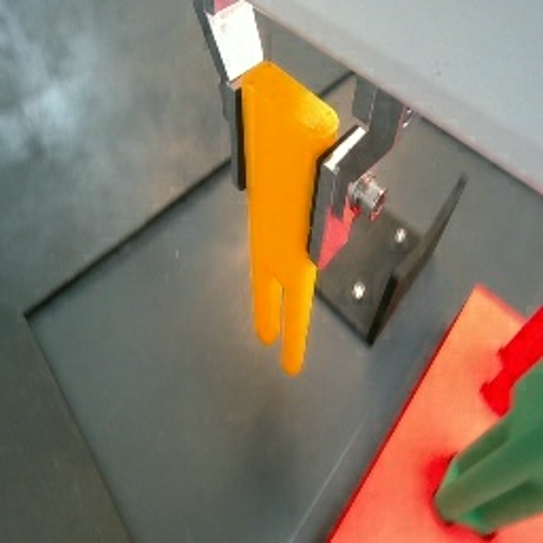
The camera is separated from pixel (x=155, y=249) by 33.7 cm.
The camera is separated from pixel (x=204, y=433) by 25.2 cm.
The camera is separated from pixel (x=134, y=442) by 24.7 cm.
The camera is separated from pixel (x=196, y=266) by 32.9 cm.
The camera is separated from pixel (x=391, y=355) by 28.9 cm.
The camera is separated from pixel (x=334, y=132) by 11.0 cm.
